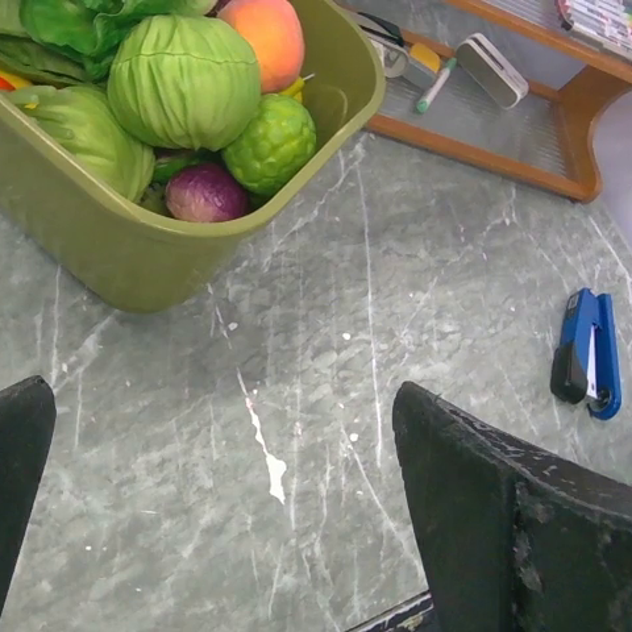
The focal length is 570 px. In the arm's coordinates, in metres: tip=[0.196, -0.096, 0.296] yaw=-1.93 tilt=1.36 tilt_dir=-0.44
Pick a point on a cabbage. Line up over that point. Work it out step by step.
Cabbage: at (184, 75)
Where the gripper would land: (89, 515)
Offset right in the image ~ 0.005 m
Offset up in the image ~ 0.228 m
Image right, in the arm's axes = (cos(yaw), sin(yaw)) = (cos(-1.93), sin(-1.93)) = (-0.352, -0.936)
Image up, in the arm's axes = (-sin(yaw), cos(yaw)) = (0.936, -0.352)
Move = offset right * image right + offset up * image up = 0.005 * (-0.352, -0.936) + 0.228 * (0.936, -0.352) = (0.212, -0.085) m
Target = tip + move = (0.196, -0.096) + (0.212, -0.085) = (0.408, -0.181) m
Length of the move = sqrt(0.212**2 + (-0.085)**2) = 0.228 m
Lined up before the move (within 0.02 m)? 0.228 >= 0.02, so no
